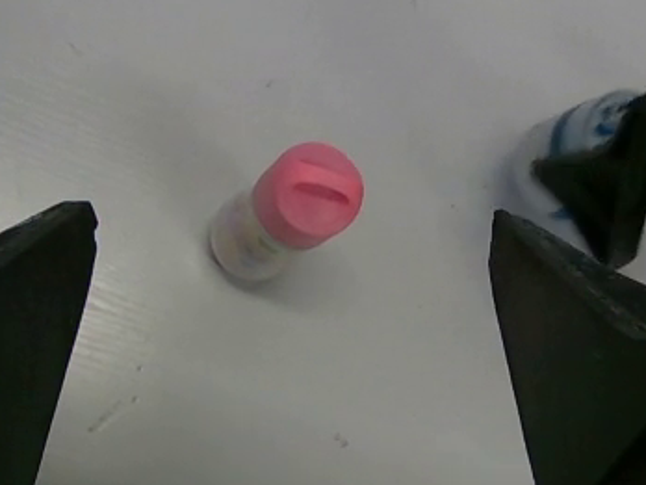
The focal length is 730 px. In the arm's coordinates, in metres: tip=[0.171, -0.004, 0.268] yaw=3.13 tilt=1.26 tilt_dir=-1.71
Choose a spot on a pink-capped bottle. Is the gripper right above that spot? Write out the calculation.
Pink-capped bottle: at (307, 197)
Spot straight below the gripper: (127, 338)
Offset right in the image: about 0.052 m
Offset up in the image: about 0.048 m
Image right, in the arm's axes = (cos(yaw), sin(yaw)) = (cos(3.13), sin(3.13)) = (-1.000, 0.012)
Image up, in the arm's axes = (-sin(yaw), cos(yaw)) = (-0.012, -1.000)
Move = offset right * image right + offset up * image up = 0.052 * (-1.000, 0.012) + 0.048 * (-0.012, -1.000) = (-0.053, -0.047) m
Goal = tip + move = (0.171, -0.004) + (-0.053, -0.047) = (0.118, -0.051) m
Length of the move = sqrt((-0.053)^2 + (-0.047)^2) = 0.071 m
Lined up (within 0.02 m)? 0.071 >= 0.02, so no
